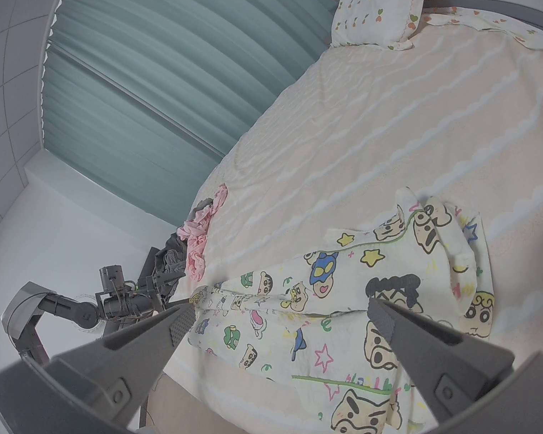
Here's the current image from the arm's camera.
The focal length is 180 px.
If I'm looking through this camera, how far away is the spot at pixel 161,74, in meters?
Depth: 1.15m.
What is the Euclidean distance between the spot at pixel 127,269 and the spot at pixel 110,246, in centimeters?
It comes to 39cm.
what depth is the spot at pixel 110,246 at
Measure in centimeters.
Maybe 202cm.
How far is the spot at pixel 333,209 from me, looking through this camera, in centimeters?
I'd estimate 28cm.
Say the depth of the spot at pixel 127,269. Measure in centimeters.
That's 208cm.
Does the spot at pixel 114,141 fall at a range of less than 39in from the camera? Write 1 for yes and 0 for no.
0
